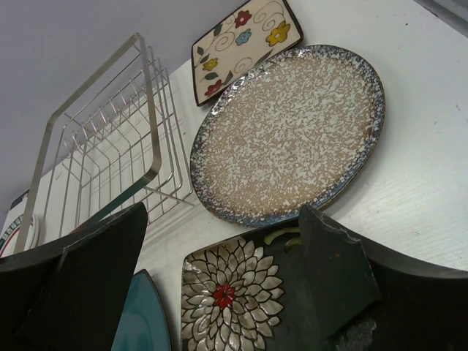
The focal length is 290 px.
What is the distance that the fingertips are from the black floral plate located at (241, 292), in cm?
19.7 cm
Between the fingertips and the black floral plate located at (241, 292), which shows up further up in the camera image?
the fingertips
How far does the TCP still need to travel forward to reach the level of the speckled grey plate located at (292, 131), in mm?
203 mm
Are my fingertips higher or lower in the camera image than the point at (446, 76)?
lower
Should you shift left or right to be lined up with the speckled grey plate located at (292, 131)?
right
